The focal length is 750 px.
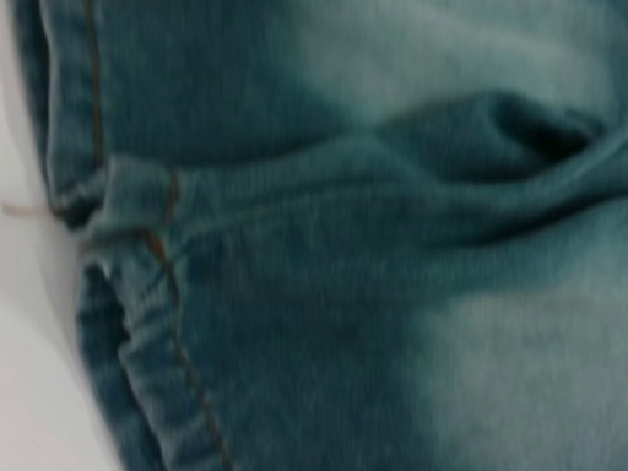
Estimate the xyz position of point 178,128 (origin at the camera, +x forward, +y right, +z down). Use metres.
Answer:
(0.216, -0.039, -0.031)

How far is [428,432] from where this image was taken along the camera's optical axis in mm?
239

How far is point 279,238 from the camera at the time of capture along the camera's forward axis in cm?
20.8

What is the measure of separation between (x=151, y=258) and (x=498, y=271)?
0.13m

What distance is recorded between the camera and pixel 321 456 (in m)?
0.22

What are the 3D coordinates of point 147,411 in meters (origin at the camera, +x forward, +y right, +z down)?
(0.192, -0.043, 0.045)

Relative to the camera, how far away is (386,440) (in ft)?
0.75

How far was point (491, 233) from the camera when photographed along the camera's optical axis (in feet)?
0.85

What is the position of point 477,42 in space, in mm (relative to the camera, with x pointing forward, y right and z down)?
(290, 63, -74)

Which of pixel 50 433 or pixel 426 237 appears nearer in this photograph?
pixel 50 433

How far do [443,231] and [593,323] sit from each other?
82 millimetres

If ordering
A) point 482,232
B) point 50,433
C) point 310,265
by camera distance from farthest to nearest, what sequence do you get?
point 482,232 → point 310,265 → point 50,433

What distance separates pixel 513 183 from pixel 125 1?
0.14 m

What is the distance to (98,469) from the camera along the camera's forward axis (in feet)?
0.61

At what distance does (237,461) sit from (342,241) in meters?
0.07

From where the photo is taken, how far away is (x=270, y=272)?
0.21m

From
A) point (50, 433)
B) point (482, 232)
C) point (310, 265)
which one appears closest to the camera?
point (50, 433)

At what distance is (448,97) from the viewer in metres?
0.28

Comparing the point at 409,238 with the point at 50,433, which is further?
the point at 409,238

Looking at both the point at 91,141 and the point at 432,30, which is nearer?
the point at 91,141

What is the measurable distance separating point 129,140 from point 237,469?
94 mm

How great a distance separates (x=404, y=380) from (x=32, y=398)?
11.3cm

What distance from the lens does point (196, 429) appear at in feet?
0.65
